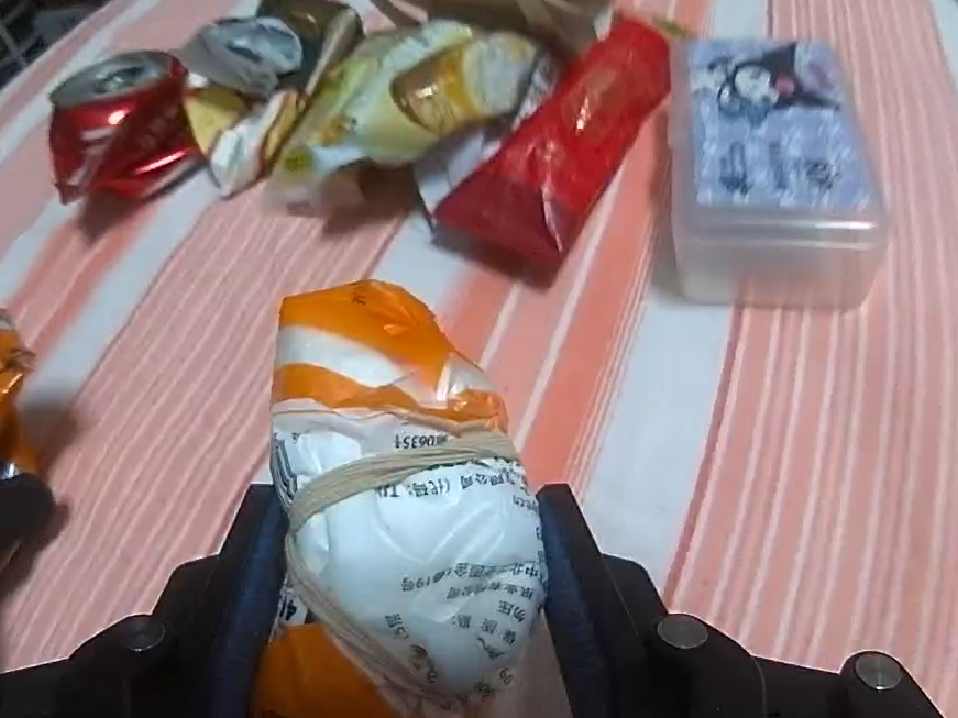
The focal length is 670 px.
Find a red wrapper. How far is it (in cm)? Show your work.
Position in the image: (535, 189)
Endpoints: (531, 113), (606, 185)
Apparent size = sqrt((606 - 531)**2 + (185 - 113)**2) = 104 px
Physical size ~ 2.9 cm
Depth = focal length * physical size / apparent size = 670 * 2.9 / 104 = 18.7 cm
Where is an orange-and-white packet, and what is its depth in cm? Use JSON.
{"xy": [413, 592], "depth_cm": 9.3}
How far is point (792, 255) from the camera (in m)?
0.136
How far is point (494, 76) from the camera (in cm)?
18.3
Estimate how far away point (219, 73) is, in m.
0.227
